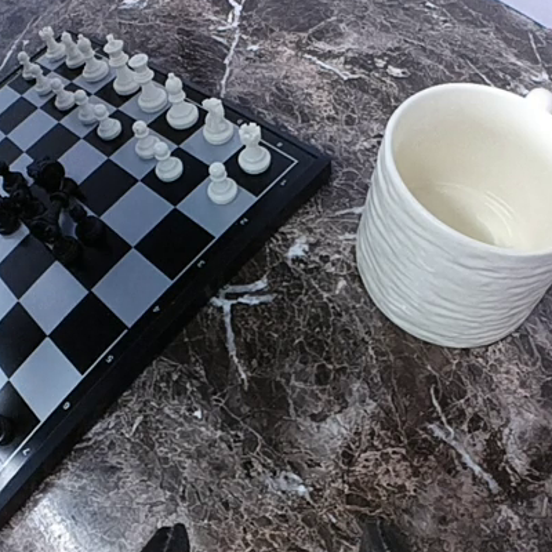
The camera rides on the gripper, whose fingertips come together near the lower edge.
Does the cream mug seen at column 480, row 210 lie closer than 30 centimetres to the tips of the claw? Yes.
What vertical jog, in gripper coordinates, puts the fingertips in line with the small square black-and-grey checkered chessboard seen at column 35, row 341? Down: 2.5 centimetres.
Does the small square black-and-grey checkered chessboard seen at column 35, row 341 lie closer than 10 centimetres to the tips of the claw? No.
